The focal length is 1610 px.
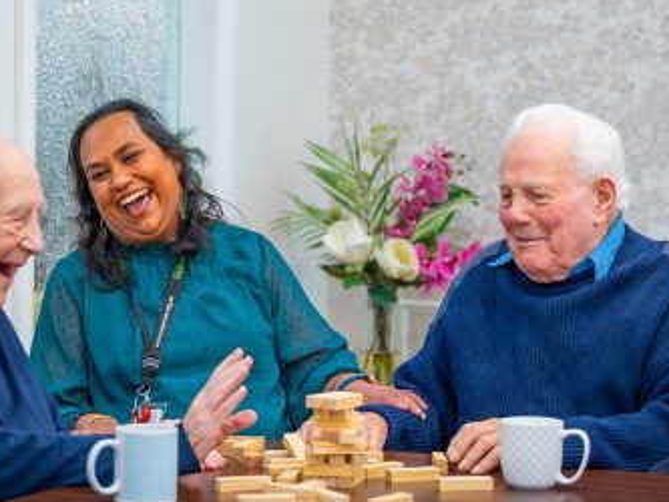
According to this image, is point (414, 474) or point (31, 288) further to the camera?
point (31, 288)

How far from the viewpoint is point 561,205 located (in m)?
2.55

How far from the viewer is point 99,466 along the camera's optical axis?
1996 millimetres

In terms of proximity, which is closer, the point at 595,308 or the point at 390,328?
the point at 595,308

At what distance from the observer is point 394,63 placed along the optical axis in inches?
186

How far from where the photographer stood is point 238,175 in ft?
14.1

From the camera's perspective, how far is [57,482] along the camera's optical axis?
202 cm

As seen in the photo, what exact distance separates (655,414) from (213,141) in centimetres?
213

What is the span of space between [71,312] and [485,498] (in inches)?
48.7

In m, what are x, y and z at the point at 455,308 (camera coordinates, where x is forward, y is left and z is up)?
(2.66, -0.20, -0.09)

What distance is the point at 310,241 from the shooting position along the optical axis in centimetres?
465

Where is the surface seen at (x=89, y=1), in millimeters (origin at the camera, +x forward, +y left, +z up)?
(3792, 580, 592)

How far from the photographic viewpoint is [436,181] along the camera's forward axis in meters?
4.38

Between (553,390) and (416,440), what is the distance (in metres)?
0.23

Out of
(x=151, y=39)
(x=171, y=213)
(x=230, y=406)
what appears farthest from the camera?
(x=151, y=39)

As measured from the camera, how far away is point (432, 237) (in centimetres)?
434

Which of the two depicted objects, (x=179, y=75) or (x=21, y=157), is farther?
(x=179, y=75)

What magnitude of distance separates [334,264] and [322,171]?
10.4 inches

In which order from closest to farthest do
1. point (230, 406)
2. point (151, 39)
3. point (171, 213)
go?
point (230, 406) < point (171, 213) < point (151, 39)

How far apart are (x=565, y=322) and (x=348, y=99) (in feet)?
7.75

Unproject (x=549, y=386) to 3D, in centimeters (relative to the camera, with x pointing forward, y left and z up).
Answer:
(253, -33, -21)

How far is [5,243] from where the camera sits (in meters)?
2.25

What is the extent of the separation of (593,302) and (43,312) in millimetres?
1079
